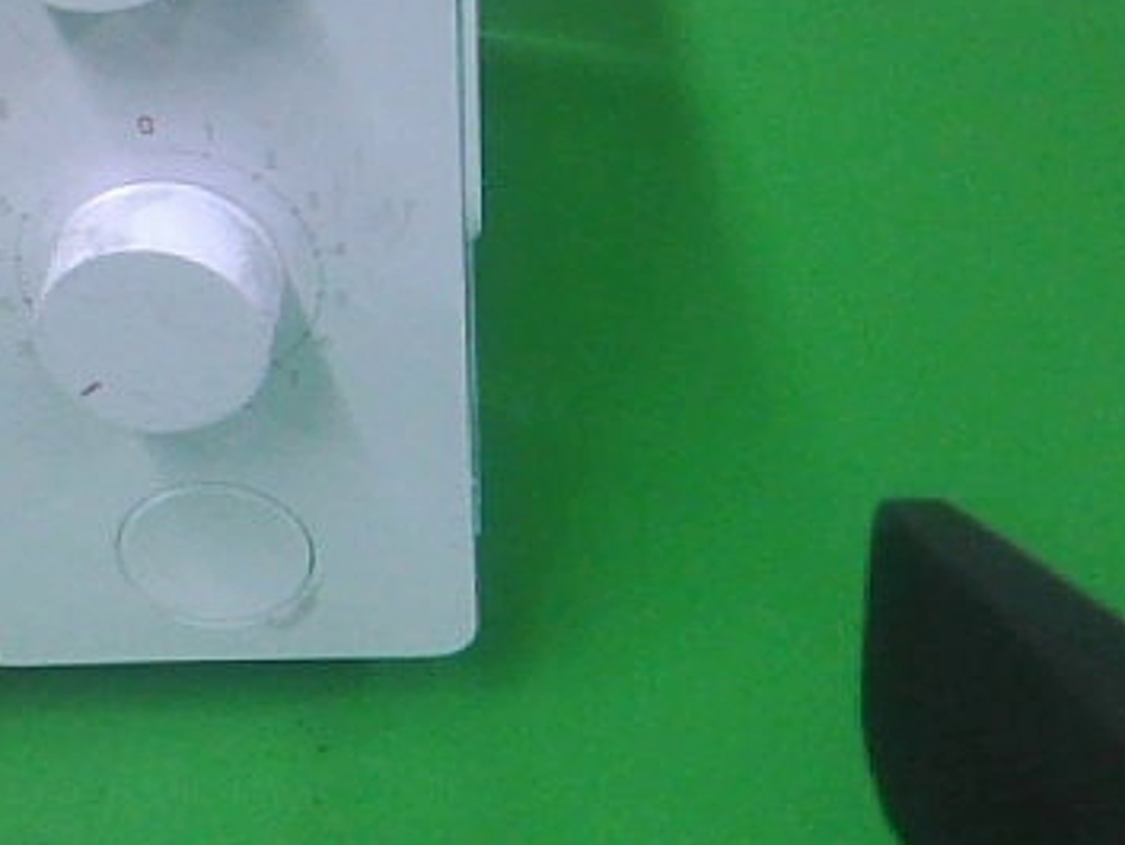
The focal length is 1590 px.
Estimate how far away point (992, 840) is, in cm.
9.9
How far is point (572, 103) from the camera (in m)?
0.498
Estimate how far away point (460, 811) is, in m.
0.289
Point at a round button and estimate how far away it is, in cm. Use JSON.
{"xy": [221, 556], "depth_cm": 28.1}
